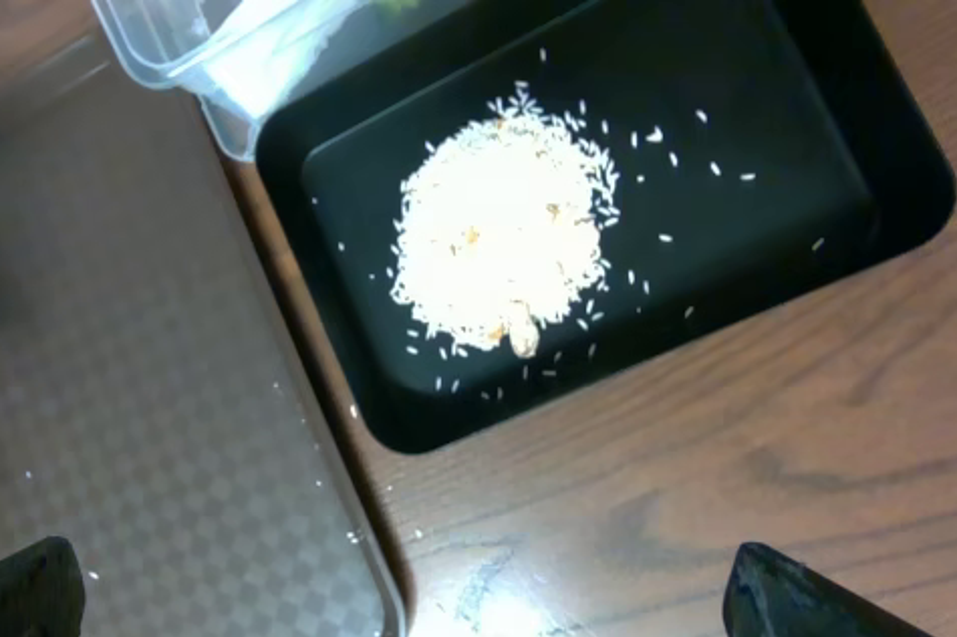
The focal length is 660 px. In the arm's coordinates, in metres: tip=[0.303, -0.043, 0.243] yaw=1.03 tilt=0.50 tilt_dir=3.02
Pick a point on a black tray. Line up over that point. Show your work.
Black tray: pixel (778, 63)
Where the gripper would land: (503, 438)
Error right in the picture ≈ 0.132 m
Error up in the picture ≈ 0.183 m
Picture right, in the arm's axes = (cos(yaw), sin(yaw)) = (cos(1.03), sin(1.03)) = (0.515, 0.857)
Picture up, in the arm's axes = (-sin(yaw), cos(yaw)) = (-0.857, 0.515)
Move = error right × picture right + error up × picture up = 0.132 × (0.515, 0.857) + 0.183 × (-0.857, 0.515) = (-0.089, 0.207) m
New position = tip + move = (0.303, -0.043) + (-0.089, 0.207) = (0.214, 0.164) m
Length of the move = √((-0.089)² + 0.207²) = 0.225 m
Lined up before the move (within 0.02 m)? 0.225 ≥ 0.02, so no
